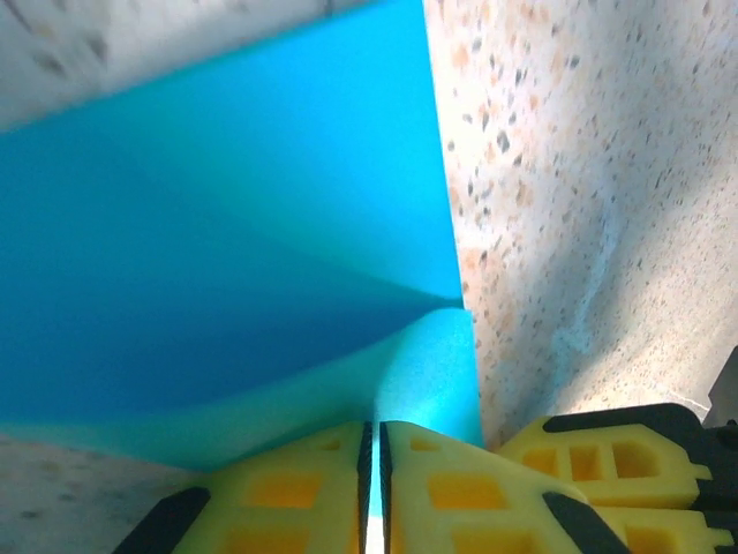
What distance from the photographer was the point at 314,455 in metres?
0.074

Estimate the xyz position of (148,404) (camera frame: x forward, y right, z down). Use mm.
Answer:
(60, -30, 17)

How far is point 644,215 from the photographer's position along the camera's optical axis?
159 mm

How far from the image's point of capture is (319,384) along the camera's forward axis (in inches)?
3.09

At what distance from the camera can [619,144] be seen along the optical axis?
5.06 inches

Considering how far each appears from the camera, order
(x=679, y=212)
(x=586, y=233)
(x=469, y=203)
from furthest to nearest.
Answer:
(x=679, y=212) → (x=586, y=233) → (x=469, y=203)

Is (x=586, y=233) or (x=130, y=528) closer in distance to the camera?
(x=130, y=528)

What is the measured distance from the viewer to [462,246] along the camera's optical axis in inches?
3.77

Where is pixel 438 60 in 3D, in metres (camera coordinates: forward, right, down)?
(0.075, 0.012, -0.036)

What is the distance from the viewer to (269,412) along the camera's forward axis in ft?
0.241

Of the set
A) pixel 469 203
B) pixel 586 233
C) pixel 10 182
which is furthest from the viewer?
pixel 586 233

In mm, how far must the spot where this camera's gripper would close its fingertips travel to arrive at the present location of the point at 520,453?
58

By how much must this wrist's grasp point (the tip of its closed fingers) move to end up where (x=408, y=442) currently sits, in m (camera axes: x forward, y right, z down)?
(-0.016, 0.006, -0.006)

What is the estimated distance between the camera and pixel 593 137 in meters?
0.117

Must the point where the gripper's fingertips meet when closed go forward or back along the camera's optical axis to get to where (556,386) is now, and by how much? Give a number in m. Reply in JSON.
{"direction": "forward", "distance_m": 0.064}

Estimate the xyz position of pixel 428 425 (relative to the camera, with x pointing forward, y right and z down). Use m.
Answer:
(0.103, 0.014, 0.034)

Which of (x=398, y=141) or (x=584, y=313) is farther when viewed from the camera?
(x=584, y=313)

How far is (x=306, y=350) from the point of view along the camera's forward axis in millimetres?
74

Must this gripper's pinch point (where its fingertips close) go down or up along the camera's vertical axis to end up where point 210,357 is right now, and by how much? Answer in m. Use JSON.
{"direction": "up", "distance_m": 0.023}

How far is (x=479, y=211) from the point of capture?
3.76 inches

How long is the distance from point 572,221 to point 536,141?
3.4 cm

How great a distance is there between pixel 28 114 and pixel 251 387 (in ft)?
0.147

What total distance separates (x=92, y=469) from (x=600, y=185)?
0.135 metres

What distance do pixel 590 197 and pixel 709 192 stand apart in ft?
0.392

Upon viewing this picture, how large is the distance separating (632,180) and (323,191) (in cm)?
11.9

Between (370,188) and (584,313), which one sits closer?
(370,188)
